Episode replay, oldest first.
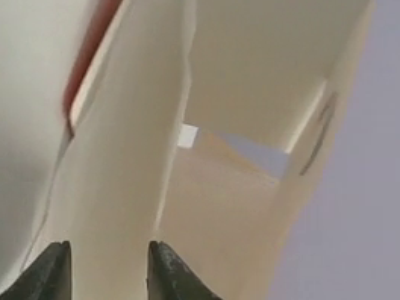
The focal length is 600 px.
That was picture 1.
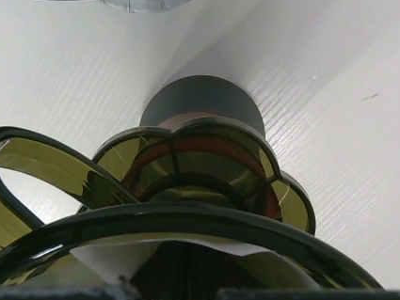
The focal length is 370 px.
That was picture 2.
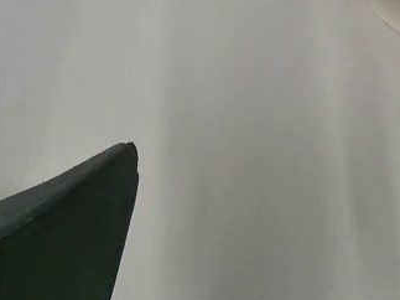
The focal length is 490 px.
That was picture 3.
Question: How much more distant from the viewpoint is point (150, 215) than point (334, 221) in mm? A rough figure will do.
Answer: 47 millimetres

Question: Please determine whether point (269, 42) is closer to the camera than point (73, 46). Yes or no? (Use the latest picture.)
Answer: yes

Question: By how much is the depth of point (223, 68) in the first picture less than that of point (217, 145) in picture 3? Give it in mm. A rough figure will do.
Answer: 188 millimetres

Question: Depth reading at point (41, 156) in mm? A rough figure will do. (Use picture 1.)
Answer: 135 millimetres

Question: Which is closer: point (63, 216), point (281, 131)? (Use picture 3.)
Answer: point (63, 216)

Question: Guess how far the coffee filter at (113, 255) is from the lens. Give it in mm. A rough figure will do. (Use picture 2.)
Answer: 81 millimetres

